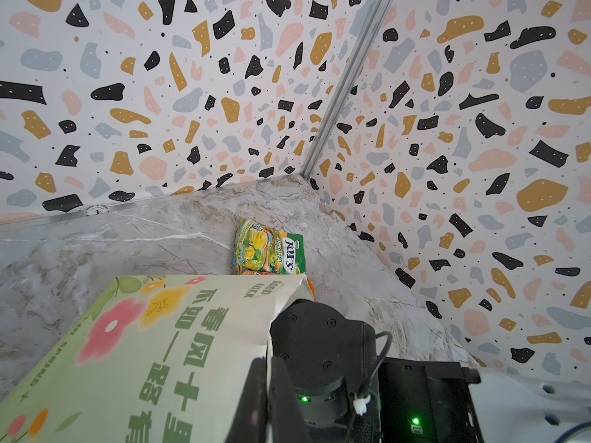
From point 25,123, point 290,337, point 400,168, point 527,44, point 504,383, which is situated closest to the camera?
point 290,337

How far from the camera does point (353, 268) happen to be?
629mm

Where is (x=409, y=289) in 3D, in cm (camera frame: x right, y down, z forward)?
(28.5, 16.6, 65.8)

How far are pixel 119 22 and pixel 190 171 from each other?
11.09 inches

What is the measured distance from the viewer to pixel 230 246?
52.2cm

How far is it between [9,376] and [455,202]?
825mm

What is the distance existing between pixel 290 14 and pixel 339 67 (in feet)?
0.700

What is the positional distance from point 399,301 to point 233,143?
53.9 cm

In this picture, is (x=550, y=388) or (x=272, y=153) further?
(x=272, y=153)

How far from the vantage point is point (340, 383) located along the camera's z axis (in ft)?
0.462

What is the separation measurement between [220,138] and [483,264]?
2.164 feet

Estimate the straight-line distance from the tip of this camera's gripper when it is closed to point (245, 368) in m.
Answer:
0.023

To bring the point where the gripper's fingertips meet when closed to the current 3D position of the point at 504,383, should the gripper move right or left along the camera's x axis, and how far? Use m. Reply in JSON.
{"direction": "right", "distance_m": 0.155}

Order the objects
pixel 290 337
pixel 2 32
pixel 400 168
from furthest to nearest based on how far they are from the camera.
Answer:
pixel 400 168
pixel 2 32
pixel 290 337

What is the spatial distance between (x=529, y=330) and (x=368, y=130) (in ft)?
1.837

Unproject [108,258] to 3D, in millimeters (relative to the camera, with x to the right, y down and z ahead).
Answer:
(-326, 60, 398)

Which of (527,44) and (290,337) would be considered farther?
(527,44)

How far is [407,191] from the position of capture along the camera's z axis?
677 millimetres

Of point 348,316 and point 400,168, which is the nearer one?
point 348,316

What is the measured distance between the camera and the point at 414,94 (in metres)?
0.624

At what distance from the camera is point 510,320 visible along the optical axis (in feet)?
1.936

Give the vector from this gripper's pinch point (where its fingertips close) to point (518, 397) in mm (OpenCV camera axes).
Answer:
(158, 58, 85)

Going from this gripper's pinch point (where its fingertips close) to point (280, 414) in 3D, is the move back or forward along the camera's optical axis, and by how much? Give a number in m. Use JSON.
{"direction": "back", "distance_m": 0.027}

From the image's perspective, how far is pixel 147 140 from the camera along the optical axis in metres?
0.461

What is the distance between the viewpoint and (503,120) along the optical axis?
53.9cm

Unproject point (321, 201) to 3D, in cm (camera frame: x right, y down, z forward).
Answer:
(7.5, -5.5, 77.3)

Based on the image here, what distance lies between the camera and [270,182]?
2.425 ft
